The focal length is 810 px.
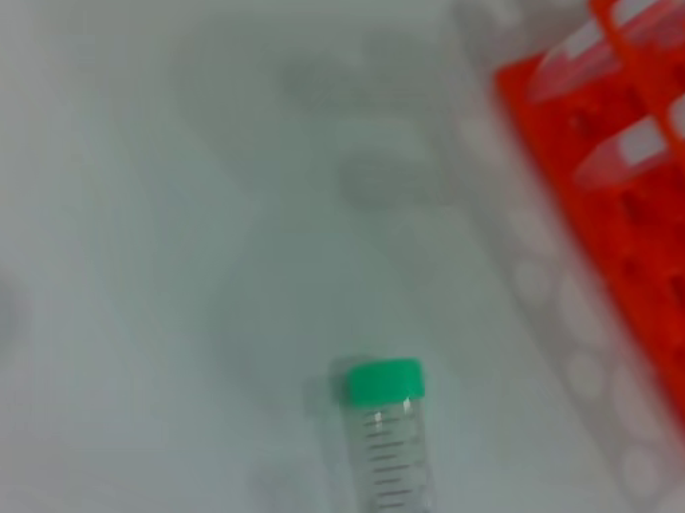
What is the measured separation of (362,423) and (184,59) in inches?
4.44

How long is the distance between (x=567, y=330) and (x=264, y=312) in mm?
111

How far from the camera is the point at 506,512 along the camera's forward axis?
23.9 cm

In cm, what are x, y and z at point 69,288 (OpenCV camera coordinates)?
(-6.5, 0.8, 19.3)

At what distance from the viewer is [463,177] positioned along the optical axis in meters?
0.271

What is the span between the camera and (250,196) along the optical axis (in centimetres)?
22.7

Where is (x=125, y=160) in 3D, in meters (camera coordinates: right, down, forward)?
(-0.056, -0.025, 0.211)

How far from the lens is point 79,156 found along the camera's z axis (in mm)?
205

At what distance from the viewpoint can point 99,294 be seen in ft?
0.646

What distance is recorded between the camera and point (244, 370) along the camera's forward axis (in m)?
0.210

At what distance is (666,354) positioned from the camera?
28.3 cm

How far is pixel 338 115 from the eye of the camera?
253 millimetres

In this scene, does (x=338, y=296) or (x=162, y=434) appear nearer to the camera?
(x=162, y=434)

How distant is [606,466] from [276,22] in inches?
6.89

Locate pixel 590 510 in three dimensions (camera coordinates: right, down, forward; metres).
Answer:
(0.077, 0.079, 0.255)

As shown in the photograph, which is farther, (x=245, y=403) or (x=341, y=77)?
(x=341, y=77)

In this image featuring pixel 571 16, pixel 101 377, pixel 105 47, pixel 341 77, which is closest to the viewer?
pixel 101 377

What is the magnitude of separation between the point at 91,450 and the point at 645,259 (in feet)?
0.655

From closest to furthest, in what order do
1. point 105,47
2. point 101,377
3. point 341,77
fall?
1. point 101,377
2. point 105,47
3. point 341,77

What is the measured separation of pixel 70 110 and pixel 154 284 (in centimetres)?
4.9

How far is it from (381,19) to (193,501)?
0.546 feet

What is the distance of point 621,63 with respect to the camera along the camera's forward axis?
25.1 centimetres
